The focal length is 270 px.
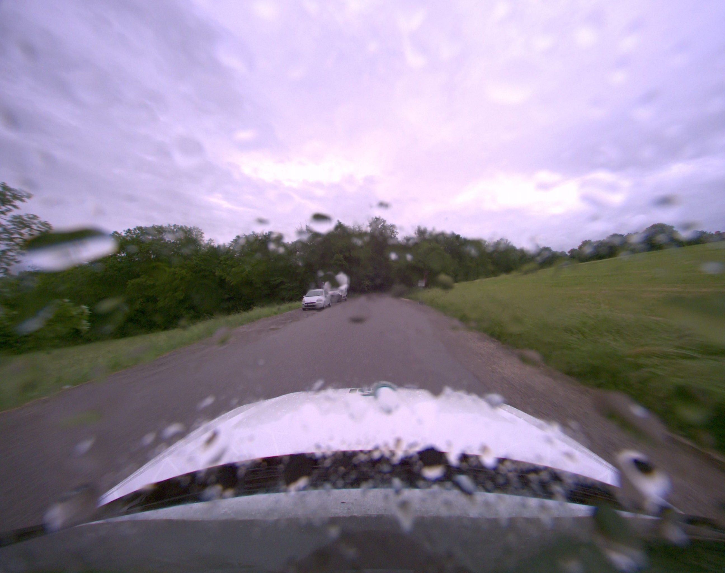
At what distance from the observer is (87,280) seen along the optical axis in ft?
177

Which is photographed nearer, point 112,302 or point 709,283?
point 709,283

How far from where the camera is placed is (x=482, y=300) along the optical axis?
465 inches

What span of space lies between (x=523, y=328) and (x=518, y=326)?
461mm

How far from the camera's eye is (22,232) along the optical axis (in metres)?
7.62

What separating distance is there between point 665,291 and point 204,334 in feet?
55.7

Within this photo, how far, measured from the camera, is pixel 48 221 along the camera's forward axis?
8.00 meters

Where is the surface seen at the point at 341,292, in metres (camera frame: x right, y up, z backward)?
(-2.86, -0.84, -29.34)

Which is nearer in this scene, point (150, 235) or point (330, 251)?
point (330, 251)

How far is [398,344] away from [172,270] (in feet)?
191

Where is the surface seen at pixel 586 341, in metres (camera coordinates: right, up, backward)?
(3.80, -0.97, -4.71)

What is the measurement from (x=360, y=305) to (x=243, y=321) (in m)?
9.21

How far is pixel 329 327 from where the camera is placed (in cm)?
1004

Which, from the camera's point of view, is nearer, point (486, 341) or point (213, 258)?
point (486, 341)

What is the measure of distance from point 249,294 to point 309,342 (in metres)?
47.2

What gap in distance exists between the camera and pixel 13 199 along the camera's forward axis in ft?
24.8

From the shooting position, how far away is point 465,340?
7884 millimetres

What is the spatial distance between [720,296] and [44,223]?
1952cm

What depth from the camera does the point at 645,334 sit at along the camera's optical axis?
4274 millimetres

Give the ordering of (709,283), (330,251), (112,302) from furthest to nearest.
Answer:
1. (112,302)
2. (330,251)
3. (709,283)

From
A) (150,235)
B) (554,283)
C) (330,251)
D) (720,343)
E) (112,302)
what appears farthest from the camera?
(150,235)

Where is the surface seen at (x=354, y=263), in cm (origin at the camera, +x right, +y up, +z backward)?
(-229, 376, -4783)

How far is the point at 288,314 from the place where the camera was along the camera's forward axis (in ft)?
54.9
